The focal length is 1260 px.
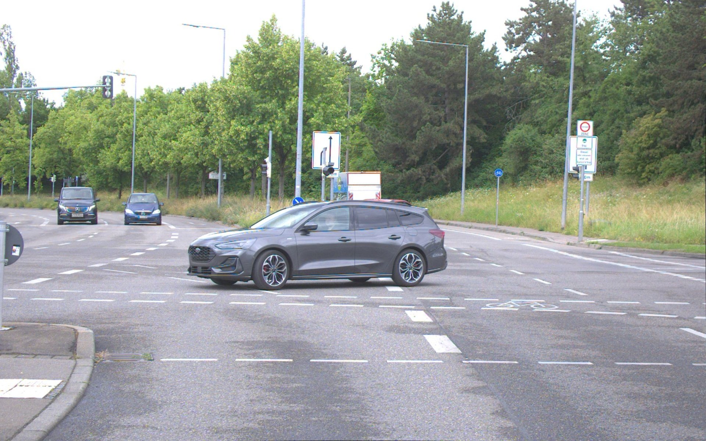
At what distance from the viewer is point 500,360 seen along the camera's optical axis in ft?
38.3

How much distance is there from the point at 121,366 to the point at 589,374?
13.5ft

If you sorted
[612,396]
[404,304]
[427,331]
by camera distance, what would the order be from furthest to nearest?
1. [404,304]
2. [427,331]
3. [612,396]

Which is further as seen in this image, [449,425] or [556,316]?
[556,316]

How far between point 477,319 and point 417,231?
606cm

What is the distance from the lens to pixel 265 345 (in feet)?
41.6

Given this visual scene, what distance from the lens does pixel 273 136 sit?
62.1 meters

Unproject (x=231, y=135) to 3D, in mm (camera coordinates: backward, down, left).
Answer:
(-72217, -4624, 6823)

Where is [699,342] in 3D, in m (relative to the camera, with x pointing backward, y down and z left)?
(-13.49, 1.34, -3.73)

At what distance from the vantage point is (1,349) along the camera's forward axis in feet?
37.9

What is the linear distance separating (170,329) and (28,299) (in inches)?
175

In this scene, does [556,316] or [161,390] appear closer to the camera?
[161,390]

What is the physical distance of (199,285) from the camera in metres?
21.4

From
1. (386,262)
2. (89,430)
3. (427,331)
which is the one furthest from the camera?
(386,262)

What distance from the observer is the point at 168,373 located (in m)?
10.7

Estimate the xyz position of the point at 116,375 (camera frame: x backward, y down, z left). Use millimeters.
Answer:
(-10478, 1321, 1952)

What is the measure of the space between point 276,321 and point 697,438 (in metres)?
7.81

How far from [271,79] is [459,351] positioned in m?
52.7

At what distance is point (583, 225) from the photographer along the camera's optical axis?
55295mm

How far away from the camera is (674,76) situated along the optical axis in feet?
232

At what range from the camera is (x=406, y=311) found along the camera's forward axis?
16.6 meters

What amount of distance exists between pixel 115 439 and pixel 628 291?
15.1 m

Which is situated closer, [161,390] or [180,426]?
[180,426]
